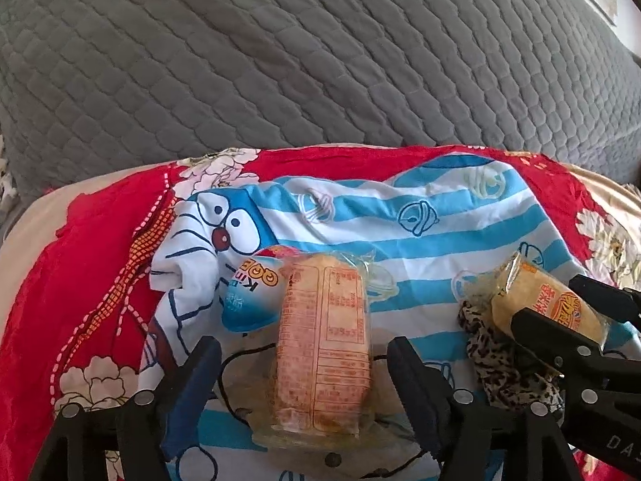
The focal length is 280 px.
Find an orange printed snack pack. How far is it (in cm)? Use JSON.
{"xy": [322, 380], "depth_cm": 10.0}
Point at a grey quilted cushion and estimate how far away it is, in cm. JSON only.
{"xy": [115, 62], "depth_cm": 26.6}
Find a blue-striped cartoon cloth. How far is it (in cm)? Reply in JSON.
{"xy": [451, 218], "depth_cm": 20.8}
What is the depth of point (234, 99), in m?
0.35
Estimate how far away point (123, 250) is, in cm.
22.4
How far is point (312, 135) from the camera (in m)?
0.40
